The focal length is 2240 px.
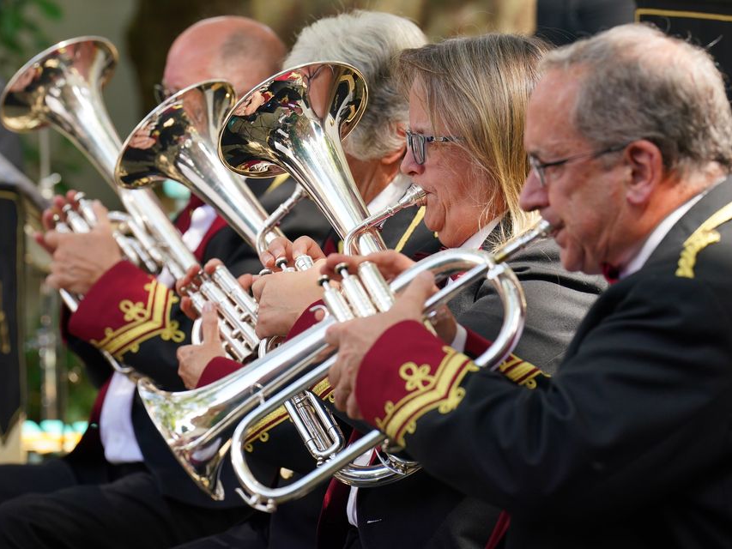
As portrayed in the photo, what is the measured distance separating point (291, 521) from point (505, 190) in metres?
1.17

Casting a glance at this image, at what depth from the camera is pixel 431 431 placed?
3164 mm

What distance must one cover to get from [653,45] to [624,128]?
5.6 inches

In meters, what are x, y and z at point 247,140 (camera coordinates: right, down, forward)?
(-0.27, -0.30, 5.07)

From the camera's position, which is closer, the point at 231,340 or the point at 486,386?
the point at 486,386

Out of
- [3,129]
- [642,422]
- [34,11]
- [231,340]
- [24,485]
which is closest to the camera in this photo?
[642,422]

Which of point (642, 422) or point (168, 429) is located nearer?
point (642, 422)

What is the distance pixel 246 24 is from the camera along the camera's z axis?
286 inches

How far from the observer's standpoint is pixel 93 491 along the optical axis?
243 inches

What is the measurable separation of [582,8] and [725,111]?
14.7 ft

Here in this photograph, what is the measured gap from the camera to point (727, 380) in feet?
9.78

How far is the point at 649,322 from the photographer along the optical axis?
9.94 ft

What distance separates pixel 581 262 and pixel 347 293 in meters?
0.39

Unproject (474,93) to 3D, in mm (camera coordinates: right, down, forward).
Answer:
(216, -357, 4440)

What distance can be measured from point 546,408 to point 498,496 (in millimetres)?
138

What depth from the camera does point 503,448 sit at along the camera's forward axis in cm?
306

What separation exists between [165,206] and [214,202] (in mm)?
8063

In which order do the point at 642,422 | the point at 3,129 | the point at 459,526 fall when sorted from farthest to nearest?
the point at 3,129 → the point at 459,526 → the point at 642,422

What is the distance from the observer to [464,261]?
11.6ft

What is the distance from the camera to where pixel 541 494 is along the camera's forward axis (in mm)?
3007

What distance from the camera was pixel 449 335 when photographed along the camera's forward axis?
144 inches

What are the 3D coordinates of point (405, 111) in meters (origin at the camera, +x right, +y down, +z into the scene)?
(0.10, -0.41, 5.67)

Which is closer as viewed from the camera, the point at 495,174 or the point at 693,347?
the point at 693,347
